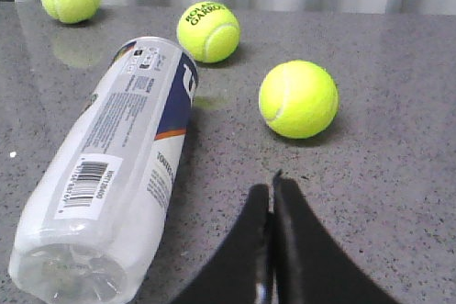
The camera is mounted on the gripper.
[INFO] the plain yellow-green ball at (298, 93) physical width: 0.065 meters.
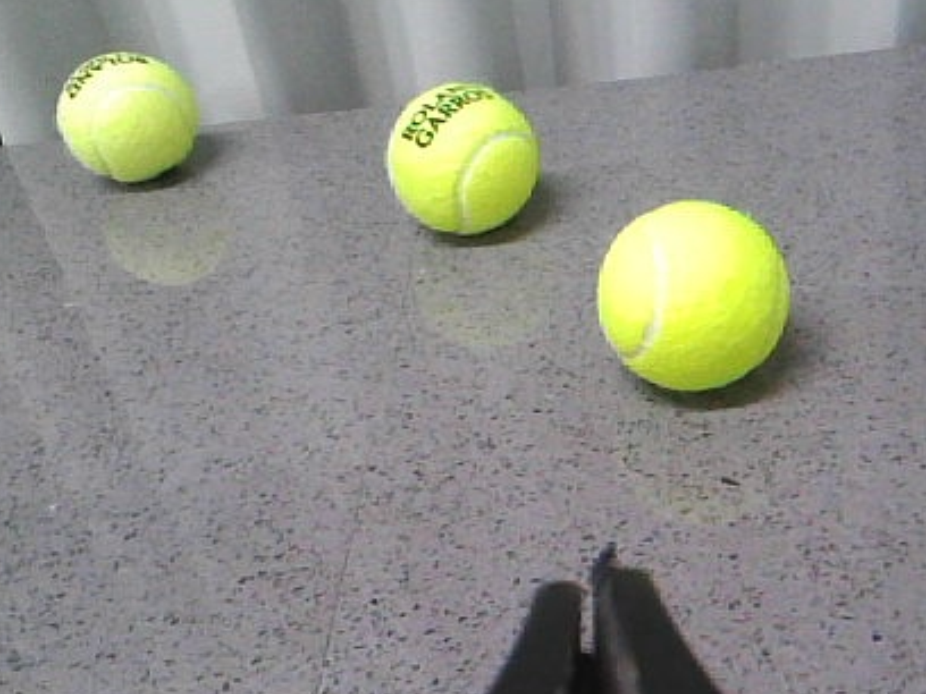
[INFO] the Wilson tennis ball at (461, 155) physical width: 0.066 meters.
